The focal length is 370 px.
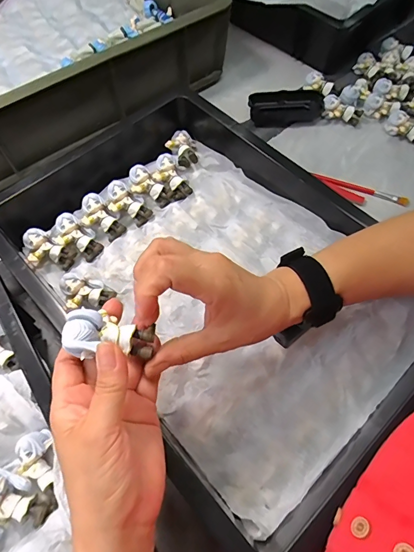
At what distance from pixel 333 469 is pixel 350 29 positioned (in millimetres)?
602

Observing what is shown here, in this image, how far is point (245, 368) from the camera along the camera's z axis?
1.223 ft

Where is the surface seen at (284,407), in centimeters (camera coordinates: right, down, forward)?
(7.4, 12.7, 35.5)

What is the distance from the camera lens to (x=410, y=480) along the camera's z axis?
0.224 metres

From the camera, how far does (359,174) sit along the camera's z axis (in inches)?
20.91

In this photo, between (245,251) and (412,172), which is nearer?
(245,251)

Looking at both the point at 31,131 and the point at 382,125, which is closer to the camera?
the point at 31,131

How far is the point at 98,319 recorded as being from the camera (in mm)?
255

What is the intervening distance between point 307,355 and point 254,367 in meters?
0.057

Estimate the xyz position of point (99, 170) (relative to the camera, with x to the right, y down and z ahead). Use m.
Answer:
(-0.142, -0.140, 0.489)

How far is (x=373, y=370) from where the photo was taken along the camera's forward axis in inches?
14.71

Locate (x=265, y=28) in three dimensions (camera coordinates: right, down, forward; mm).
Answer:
(98, -411, 614)

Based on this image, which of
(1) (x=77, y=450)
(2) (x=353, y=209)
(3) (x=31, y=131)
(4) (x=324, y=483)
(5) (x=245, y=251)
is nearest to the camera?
(1) (x=77, y=450)

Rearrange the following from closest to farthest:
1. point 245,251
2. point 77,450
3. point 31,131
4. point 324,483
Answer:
point 77,450, point 324,483, point 245,251, point 31,131

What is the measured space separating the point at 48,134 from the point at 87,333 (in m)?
0.393

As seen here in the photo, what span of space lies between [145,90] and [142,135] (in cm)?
8.3

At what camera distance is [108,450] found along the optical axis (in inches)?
7.99

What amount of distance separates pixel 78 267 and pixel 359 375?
32.9cm

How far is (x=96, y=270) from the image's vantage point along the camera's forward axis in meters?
0.435

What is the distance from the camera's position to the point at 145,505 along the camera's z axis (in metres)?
0.217

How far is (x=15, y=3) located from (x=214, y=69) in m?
0.387

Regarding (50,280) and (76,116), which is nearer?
(50,280)

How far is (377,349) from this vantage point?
0.376 meters
